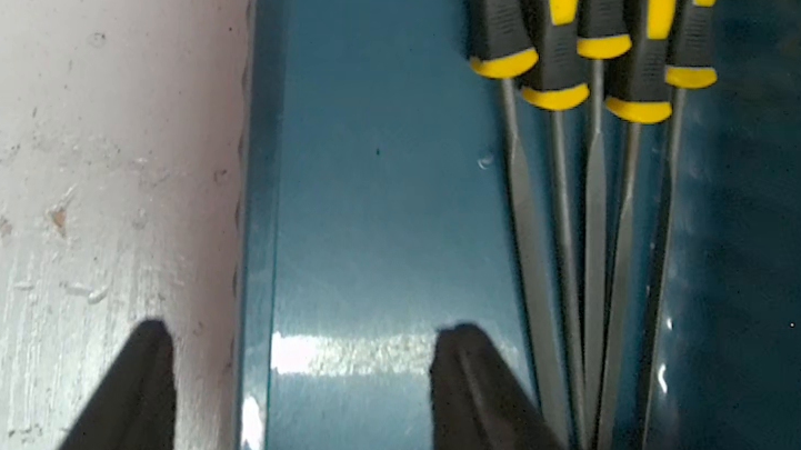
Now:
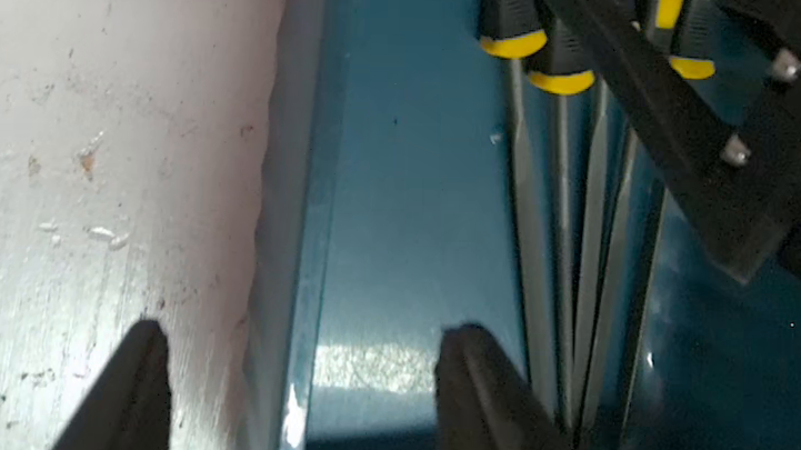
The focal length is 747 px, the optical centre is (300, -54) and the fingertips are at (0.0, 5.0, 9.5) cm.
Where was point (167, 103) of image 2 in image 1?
[136, 154]
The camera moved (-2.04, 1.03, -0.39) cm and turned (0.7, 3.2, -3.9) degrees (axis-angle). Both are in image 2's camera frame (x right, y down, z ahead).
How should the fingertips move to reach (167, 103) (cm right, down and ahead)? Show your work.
In image 1: (136, 154)
Lens distortion: small
Without the rotation = (136, 154) rotated by (-0.7, -3.2, 3.9) degrees = (77, 154)
Shift in x = 77 - 167 = -90 px
Pixels from centre = 77 - 300 = -223 px
Depth = (focal length * move right - pixels from centre * move ahead) / shift = (747 * (-2.04) - (-223) * (-0.39)) / (-90) = (-1523.88 - 86.97) / (-90) = -1610.85 / (-90) = 17.9 cm
Right of the camera ~ -3.2 cm
Down from the camera ~ 3.5 cm
From the fingertips = (right, down, depth) - fingertips = (-3.2, 3.5, 17.9) - (0.0, 5.0, 9.5) = (-3.2, -1.5, 8.4) cm
If I closed now, would that point be between the fingertips? no
